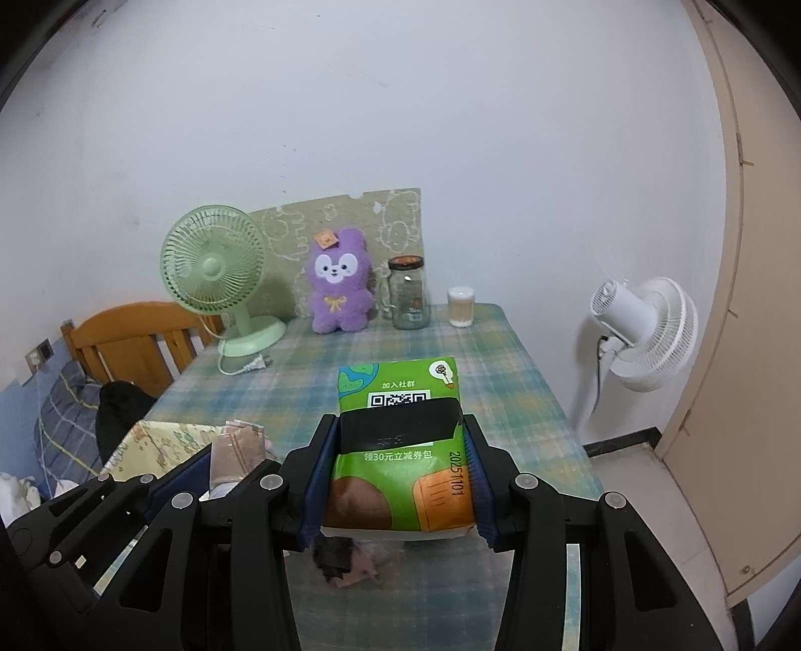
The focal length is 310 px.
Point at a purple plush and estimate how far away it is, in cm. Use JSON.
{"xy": [338, 270], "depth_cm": 62.0}
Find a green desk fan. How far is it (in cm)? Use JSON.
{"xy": [213, 252], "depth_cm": 47.3}
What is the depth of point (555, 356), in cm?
81.1
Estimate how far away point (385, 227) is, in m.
0.657
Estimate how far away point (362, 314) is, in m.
0.656
